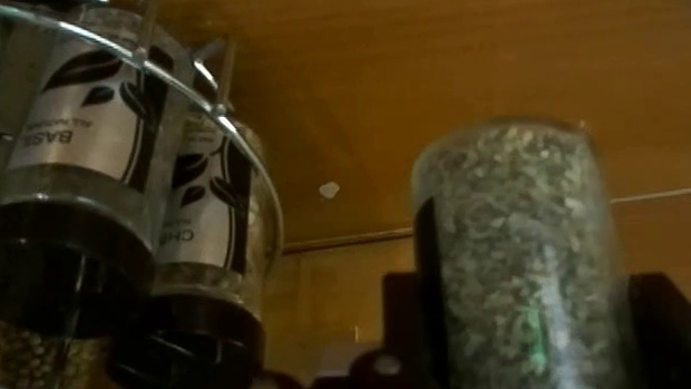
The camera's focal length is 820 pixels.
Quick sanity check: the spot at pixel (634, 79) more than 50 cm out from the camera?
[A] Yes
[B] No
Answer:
[B] No
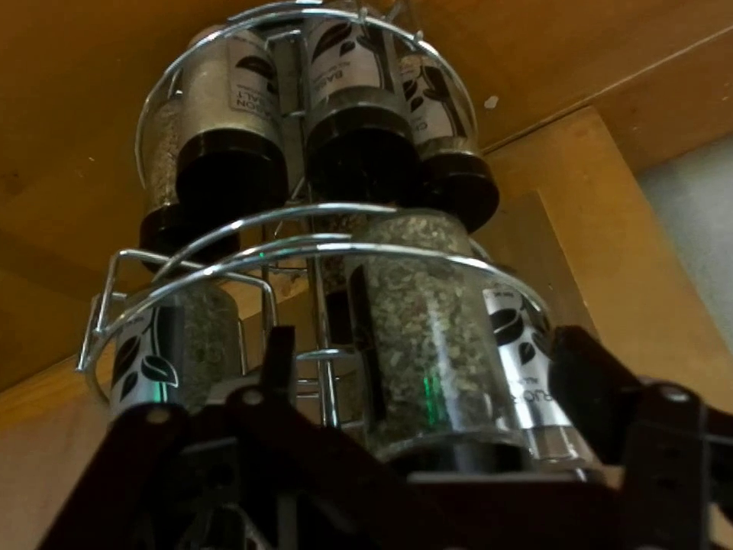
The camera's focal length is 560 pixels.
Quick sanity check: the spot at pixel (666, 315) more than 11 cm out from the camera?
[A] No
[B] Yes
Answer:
[B] Yes
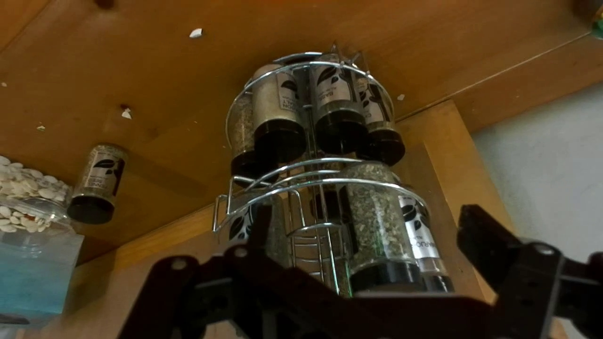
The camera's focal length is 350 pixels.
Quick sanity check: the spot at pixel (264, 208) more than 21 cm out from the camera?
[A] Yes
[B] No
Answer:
[B] No
